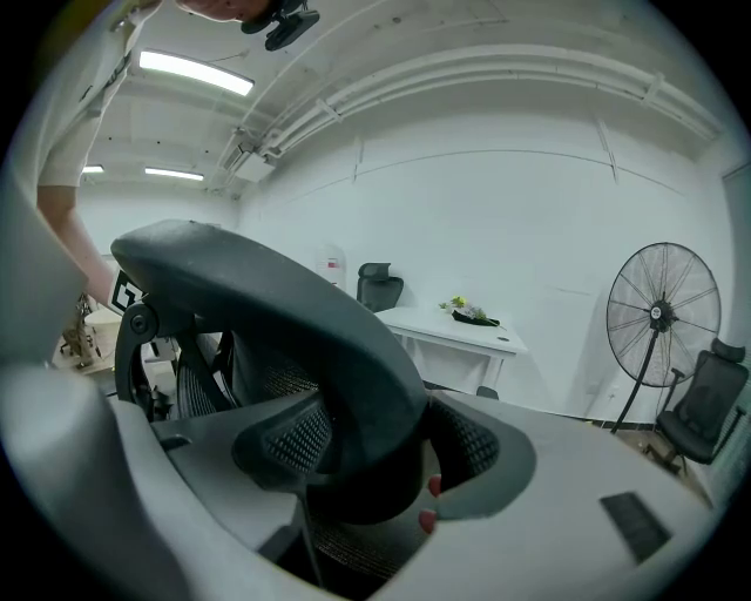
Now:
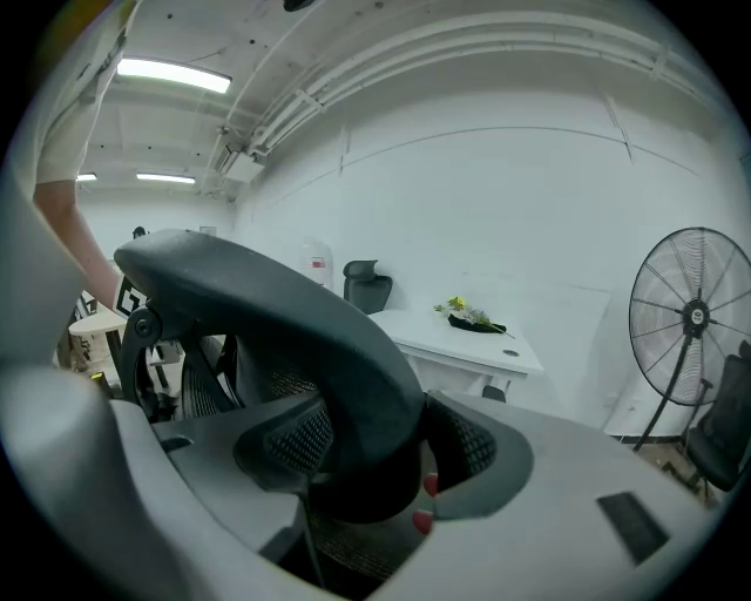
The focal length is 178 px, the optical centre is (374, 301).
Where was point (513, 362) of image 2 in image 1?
[503, 344]
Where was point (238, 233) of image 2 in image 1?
[244, 229]
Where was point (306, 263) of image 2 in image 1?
[322, 264]
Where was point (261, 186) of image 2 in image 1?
[269, 185]
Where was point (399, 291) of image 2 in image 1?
[408, 291]
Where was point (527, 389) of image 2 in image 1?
[518, 376]
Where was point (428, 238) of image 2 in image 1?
[435, 246]
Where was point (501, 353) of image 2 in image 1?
[494, 339]
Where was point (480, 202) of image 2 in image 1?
[480, 217]
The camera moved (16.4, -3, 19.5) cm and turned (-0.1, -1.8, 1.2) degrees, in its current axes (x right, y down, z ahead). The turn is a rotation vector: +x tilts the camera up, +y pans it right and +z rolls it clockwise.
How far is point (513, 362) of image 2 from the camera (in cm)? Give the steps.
Match in image 1: (503, 344)
Lens distortion: too large to triangulate
Depth by eye ~ 57.3 cm
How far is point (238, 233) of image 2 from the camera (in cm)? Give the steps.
Match in image 1: (244, 229)
Lens distortion: too large to triangulate
Depth by eye ~ 387.0 cm
